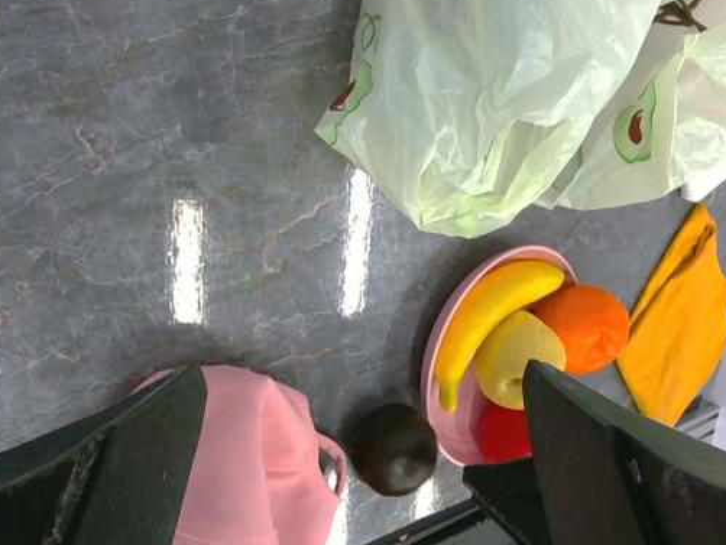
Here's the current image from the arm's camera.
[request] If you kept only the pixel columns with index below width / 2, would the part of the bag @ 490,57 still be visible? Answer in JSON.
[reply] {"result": "no"}
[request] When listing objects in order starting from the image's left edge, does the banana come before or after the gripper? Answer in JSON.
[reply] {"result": "after"}
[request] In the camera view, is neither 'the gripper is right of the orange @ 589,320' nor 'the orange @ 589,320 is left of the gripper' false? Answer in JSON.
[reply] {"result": "no"}
